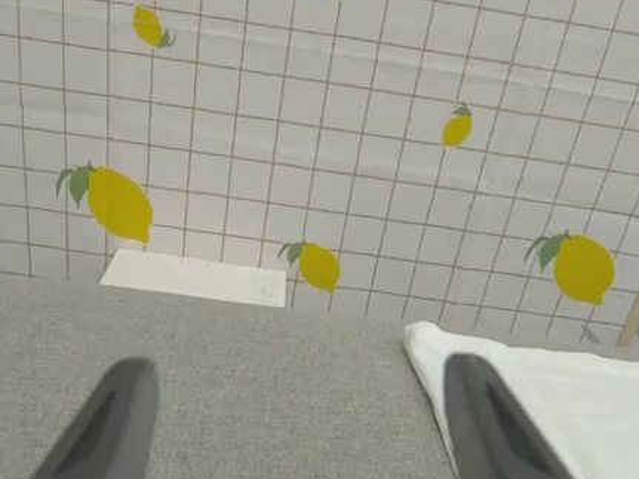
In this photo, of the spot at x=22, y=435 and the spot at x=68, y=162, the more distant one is the spot at x=68, y=162.
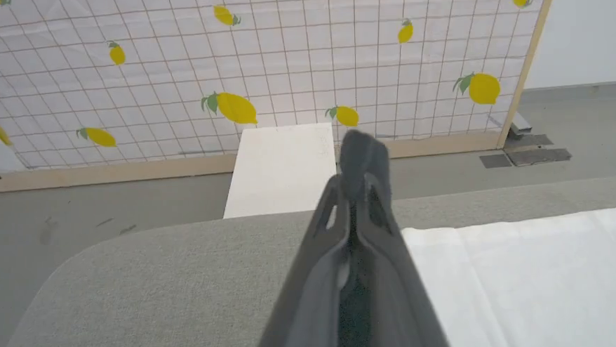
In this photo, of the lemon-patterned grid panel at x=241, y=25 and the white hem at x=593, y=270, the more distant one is the lemon-patterned grid panel.
